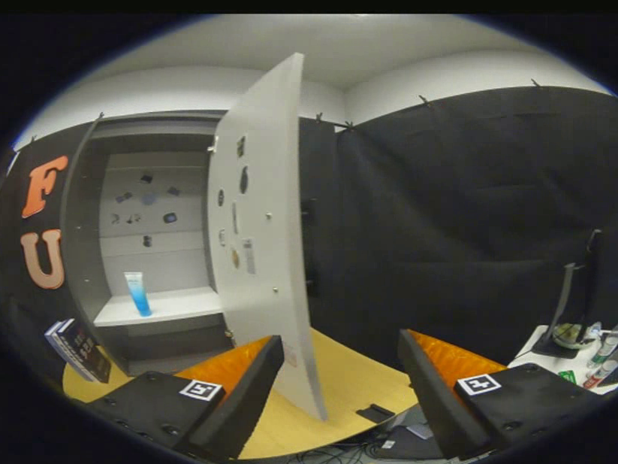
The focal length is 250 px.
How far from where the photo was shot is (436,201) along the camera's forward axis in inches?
40.06

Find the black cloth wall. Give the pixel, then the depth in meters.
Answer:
(489,221), 0.836 meters

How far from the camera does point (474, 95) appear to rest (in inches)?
32.23

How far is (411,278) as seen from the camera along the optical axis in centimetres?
109.3

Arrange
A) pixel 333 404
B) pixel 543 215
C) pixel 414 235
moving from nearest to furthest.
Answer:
pixel 333 404, pixel 543 215, pixel 414 235

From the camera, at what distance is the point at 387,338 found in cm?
117.5

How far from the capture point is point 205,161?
874 millimetres

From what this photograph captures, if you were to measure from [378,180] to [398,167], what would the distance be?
5.20 inches

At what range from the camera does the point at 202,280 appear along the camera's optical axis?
0.853 meters

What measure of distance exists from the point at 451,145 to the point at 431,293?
81.6 cm

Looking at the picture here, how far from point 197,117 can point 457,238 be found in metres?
1.131

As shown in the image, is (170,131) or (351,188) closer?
(170,131)

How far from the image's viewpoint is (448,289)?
0.955 meters

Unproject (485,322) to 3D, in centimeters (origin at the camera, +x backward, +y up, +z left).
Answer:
(-81.4, -44.6, -77.6)

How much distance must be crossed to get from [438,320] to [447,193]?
0.692 m

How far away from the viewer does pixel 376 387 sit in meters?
0.510

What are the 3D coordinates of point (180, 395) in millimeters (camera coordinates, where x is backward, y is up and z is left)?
(-66, -71, 55)

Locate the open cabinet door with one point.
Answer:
[260, 221]

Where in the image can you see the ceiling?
[333,44]

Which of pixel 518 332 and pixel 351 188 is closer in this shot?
pixel 518 332
